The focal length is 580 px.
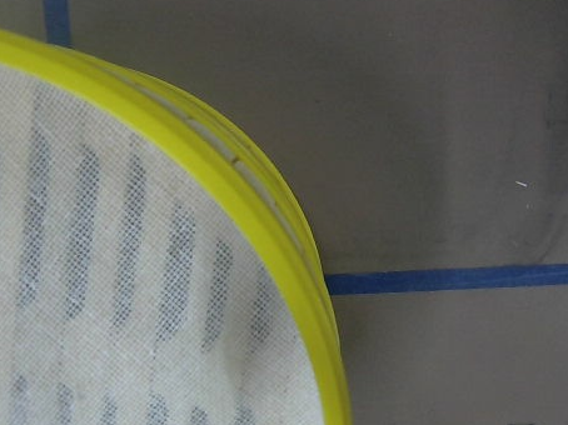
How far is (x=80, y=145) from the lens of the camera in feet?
0.531

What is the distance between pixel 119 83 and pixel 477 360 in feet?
0.686

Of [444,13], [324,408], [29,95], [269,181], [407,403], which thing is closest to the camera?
[324,408]

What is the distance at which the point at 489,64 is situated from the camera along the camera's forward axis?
24.3cm

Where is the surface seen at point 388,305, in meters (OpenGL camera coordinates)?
(0.048, -0.043, -0.262)

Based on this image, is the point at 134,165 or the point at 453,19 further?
the point at 453,19

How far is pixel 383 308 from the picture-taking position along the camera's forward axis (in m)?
0.262

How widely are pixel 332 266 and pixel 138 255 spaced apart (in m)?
0.112

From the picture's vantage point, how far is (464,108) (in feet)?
0.808

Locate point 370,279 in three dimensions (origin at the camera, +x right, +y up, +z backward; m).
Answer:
(0.039, -0.030, -0.259)

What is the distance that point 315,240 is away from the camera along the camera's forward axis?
25.6 centimetres

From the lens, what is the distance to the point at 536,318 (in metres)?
0.263

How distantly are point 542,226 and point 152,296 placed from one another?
17.7cm

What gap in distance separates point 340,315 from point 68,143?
148 mm

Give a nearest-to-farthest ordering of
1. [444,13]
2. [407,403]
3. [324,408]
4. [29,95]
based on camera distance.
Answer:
[324,408], [29,95], [444,13], [407,403]

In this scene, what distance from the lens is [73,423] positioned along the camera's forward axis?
0.584ft

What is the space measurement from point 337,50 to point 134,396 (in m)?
0.156

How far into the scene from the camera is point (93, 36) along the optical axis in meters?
0.242

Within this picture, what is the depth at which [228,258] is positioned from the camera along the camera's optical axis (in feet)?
0.546

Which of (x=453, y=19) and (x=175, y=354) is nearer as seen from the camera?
(x=175, y=354)

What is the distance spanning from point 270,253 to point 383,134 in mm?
131

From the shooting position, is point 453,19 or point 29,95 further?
point 453,19

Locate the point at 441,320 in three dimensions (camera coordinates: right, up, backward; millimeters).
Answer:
(72, -50, -263)
